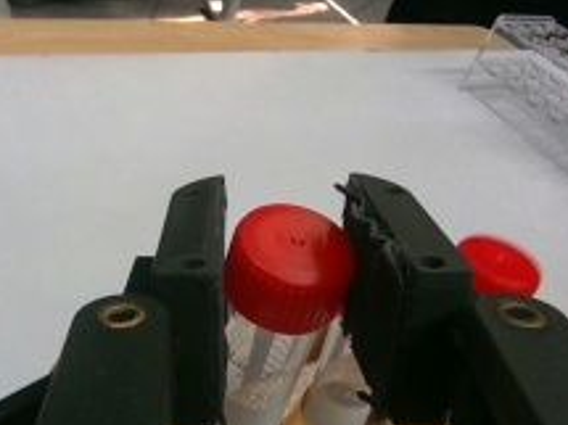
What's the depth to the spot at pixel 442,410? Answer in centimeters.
8.4
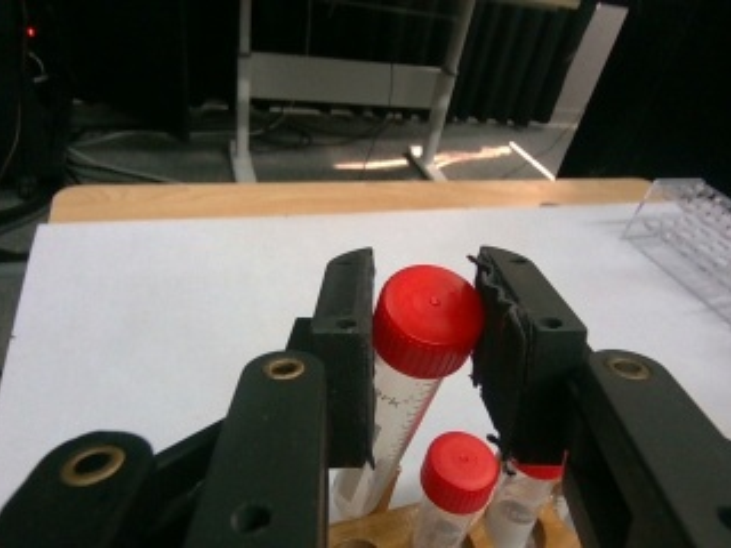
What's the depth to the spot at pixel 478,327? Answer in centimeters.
9.3
